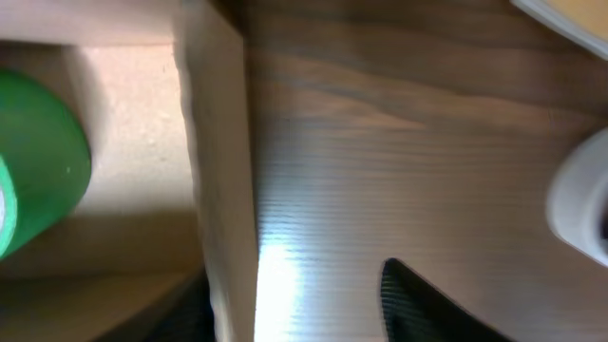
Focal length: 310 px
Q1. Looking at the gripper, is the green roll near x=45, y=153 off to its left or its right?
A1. left

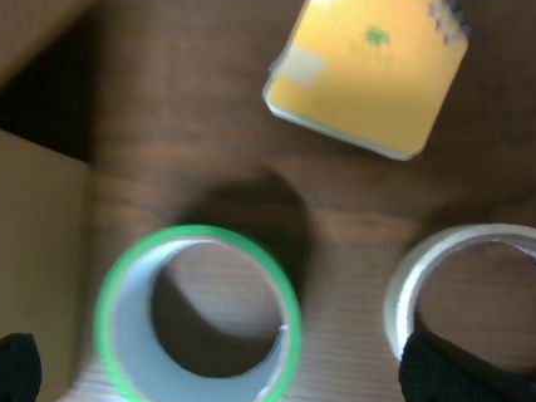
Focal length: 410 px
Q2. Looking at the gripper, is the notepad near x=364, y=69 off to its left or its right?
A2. right

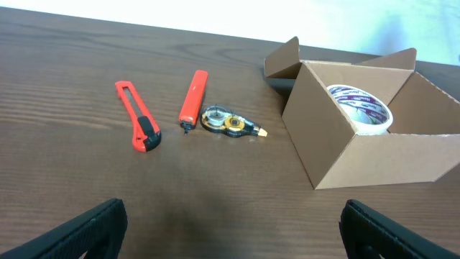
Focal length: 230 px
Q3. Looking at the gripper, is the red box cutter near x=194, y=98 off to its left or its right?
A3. left

